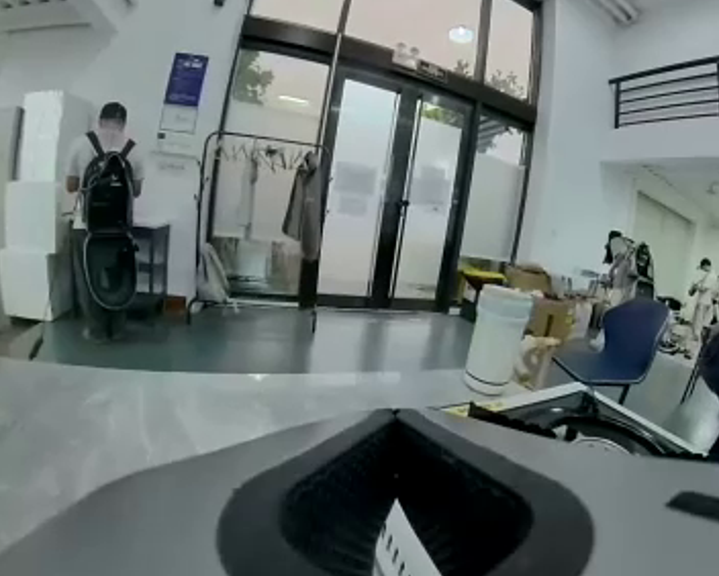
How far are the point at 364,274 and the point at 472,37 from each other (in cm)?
296.2

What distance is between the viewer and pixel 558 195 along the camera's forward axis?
3.124 m

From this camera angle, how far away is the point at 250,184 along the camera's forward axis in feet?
8.107

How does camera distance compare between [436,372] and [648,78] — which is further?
[648,78]

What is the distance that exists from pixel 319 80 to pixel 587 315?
381.3 cm

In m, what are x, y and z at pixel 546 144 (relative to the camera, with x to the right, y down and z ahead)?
(2.147, -1.654, 2.959)

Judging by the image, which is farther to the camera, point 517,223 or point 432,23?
point 517,223

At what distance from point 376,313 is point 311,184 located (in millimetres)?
1461

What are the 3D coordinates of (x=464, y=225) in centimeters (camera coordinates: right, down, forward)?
(116.6, -68.9, 325.8)

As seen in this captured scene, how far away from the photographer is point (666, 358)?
261.1 cm

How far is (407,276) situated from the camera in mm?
3244

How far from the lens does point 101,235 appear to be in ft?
5.093

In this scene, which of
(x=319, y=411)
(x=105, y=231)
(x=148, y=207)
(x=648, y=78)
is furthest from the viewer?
(x=648, y=78)

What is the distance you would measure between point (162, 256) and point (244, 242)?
730 mm

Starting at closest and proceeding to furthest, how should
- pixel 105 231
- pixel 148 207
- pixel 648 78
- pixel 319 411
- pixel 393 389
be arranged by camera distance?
pixel 319 411, pixel 393 389, pixel 105 231, pixel 148 207, pixel 648 78

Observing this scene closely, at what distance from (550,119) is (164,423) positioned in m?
4.090

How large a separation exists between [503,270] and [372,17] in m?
3.198

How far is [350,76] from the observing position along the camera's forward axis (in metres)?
2.554

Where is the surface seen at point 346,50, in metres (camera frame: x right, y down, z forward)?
(-0.166, -2.214, 2.419)

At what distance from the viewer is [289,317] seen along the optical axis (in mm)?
2729

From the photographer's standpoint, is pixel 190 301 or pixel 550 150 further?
pixel 550 150

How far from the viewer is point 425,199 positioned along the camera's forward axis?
3076 mm

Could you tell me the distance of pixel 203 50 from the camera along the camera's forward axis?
6.455 feet
